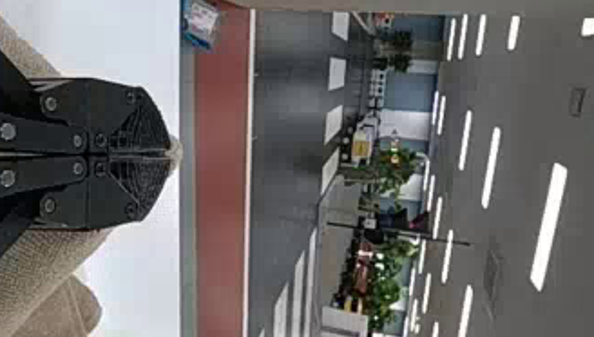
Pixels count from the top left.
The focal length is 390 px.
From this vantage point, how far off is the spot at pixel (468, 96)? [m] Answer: about 8.5 m
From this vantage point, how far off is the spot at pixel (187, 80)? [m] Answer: about 2.1 m
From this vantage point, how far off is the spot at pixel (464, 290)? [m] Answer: about 6.9 m
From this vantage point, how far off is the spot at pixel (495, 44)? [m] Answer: about 6.6 m
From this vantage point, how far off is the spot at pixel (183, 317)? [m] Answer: about 2.4 m
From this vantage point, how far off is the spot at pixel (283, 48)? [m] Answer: about 3.9 m
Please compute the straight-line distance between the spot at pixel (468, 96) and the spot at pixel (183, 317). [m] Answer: about 7.9 m
